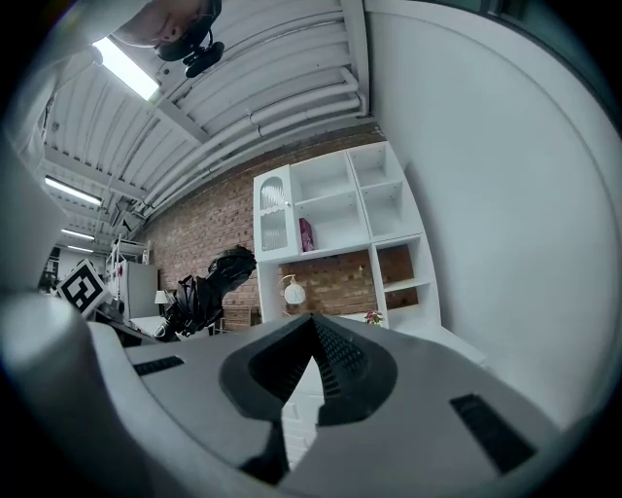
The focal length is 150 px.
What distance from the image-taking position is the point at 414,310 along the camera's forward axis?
800 mm

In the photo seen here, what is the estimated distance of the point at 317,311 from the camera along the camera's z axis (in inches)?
42.21

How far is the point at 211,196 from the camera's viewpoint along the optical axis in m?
1.63

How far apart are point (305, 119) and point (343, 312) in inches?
67.23

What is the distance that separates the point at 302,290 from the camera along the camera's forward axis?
92.4 centimetres

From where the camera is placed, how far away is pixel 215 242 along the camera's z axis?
146.1 centimetres

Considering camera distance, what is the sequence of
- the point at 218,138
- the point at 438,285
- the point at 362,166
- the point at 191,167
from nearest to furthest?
1. the point at 438,285
2. the point at 362,166
3. the point at 218,138
4. the point at 191,167

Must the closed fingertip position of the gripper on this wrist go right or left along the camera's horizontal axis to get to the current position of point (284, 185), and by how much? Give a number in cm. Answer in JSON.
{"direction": "left", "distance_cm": 19.9}

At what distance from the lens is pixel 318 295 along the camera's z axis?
1094 mm

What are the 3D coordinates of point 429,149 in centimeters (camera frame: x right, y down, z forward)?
(66.6, -55.4, 63.6)

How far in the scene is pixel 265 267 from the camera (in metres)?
0.98

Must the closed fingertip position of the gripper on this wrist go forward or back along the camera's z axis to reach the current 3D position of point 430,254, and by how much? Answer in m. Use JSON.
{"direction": "forward", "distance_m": 0.548}

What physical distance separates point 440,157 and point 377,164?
51.0 cm

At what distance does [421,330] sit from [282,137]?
1.95 meters

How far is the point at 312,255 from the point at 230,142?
155.0 centimetres

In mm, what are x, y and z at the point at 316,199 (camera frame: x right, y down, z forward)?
(10, -274, 881)

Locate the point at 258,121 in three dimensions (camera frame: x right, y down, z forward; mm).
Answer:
(-523, -1138, 1069)

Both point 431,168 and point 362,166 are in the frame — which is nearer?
point 431,168

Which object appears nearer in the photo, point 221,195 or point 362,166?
point 362,166

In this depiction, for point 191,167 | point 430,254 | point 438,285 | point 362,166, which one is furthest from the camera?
point 191,167

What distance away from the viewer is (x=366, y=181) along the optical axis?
3.436 ft

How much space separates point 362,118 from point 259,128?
3.583ft

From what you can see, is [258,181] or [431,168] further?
[258,181]

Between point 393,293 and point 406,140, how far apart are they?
3.673 feet

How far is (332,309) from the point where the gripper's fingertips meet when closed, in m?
1.05

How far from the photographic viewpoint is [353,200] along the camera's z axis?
946 mm

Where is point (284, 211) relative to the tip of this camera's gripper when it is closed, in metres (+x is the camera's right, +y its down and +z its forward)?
(-0.187, -0.262, 0.804)
